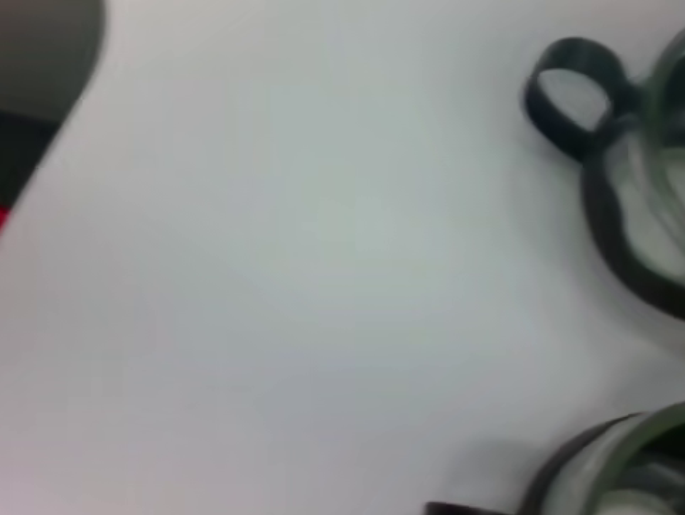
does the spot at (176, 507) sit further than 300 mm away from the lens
no
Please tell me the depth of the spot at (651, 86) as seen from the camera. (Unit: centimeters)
20.5 cm
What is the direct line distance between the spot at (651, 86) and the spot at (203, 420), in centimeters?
13.5 cm
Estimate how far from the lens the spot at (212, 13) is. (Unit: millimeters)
244 mm
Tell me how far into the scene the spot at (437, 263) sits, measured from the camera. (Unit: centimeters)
23.2 cm
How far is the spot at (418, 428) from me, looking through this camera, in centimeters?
21.9 cm
